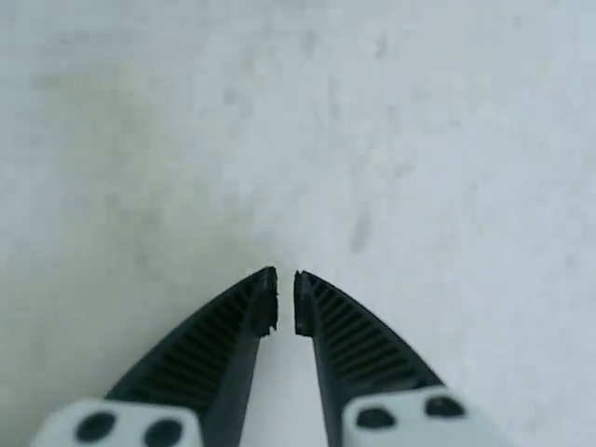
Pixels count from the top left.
Q1. Depth comparison between point (582, 395) and point (99, 424): which is farther?
A1. Of point (582, 395) and point (99, 424), the camera is farther from point (582, 395).

Q2. How far does point (183, 19) lie from the point of view of this shot (millimeters)?
A2. The distance between the lens and point (183, 19) is 172 mm.

Q3. Is distance camera to point (212, 111) smaller than 300 mm? (Y/N)
A3. Y

Q4. Could you check if point (249, 202) is closer to the camera than 220 mm? (Y/N)
A4. Y

Q5. what depth is point (78, 259) at
Measure in millimeters.
A5. Point (78, 259) has a depth from the camera of 150 mm.

Q6. How far from the camera would you say point (138, 131) is (millimeters)?
A6. The distance between the lens and point (138, 131) is 161 mm.

Q7. Could you tell me how far apart point (78, 259) and point (138, 131) really are (millimeters)?
A7. The distance from point (78, 259) to point (138, 131) is 52 mm.

Q8. Give me the direct distance from point (212, 111) to point (183, 19). Measure in millimeters.
A8. The 3D distance between point (212, 111) and point (183, 19) comes to 42 mm.

